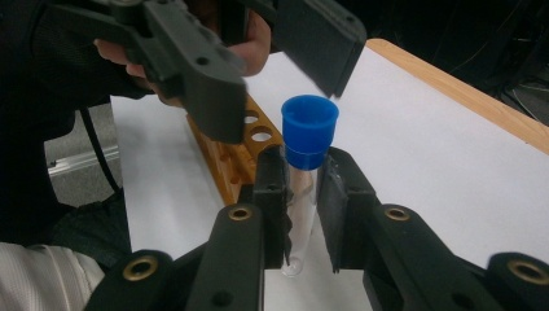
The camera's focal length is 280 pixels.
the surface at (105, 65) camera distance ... 21 cm
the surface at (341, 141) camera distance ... 39 cm
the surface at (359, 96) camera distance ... 46 cm
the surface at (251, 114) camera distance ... 30 cm
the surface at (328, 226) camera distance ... 9 cm
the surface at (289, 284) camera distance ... 25 cm
